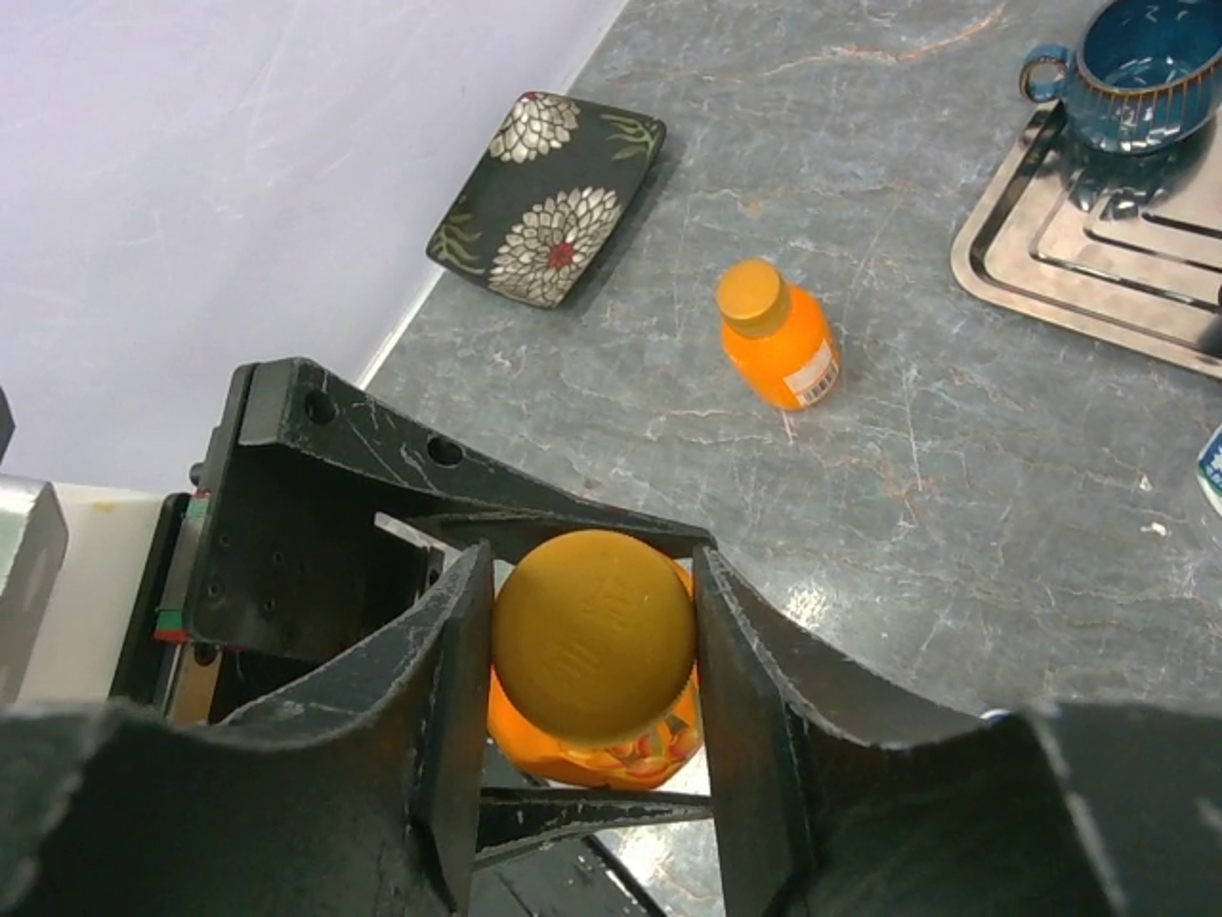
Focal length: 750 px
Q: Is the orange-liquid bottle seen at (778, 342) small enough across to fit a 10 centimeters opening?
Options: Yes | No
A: Yes
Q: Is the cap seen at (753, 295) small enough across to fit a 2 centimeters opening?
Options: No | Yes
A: No
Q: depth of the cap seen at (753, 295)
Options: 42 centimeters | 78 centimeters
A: 42 centimeters
